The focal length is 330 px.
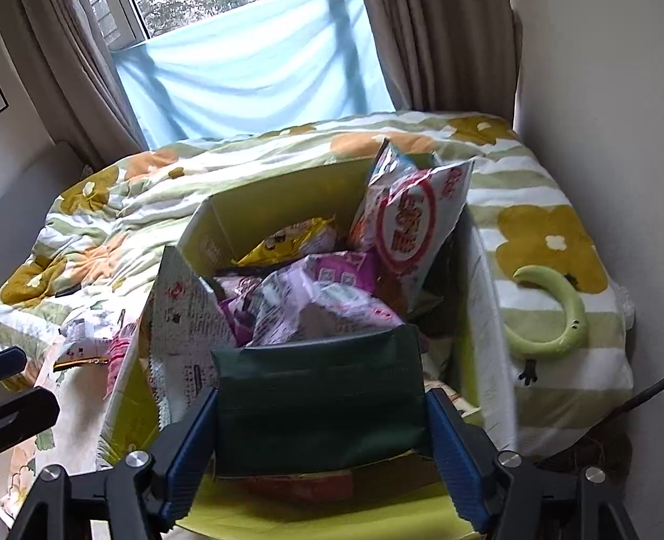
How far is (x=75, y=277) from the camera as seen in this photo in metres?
0.815

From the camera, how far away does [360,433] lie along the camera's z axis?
103 millimetres

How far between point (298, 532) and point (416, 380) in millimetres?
105

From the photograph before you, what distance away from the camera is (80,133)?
1.152 metres

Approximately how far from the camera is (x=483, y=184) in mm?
722

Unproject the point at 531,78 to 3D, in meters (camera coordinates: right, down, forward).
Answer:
(0.723, -0.721, 0.870)

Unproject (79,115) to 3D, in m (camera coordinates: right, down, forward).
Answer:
(-1.174, -0.785, 1.076)

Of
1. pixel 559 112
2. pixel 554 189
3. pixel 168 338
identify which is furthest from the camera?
pixel 559 112

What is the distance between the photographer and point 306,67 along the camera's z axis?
1.214 metres

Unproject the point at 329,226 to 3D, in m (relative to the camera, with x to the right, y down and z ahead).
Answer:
(-0.003, -0.041, 0.307)

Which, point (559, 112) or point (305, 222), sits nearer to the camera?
point (305, 222)

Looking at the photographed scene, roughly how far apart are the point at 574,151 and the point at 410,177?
868 mm

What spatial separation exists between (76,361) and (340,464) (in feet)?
1.251

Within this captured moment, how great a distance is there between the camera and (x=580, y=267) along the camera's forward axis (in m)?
0.508

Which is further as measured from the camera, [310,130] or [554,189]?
[310,130]

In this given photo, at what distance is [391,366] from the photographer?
0.116 meters

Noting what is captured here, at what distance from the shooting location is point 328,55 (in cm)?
117.5

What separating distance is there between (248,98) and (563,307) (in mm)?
1422

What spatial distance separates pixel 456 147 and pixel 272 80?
2.910ft

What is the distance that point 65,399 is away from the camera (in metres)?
0.325

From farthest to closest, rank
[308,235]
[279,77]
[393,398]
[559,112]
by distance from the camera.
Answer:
[279,77]
[559,112]
[308,235]
[393,398]

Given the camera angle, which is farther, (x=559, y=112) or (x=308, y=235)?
(x=559, y=112)

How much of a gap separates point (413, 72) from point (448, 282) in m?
1.130
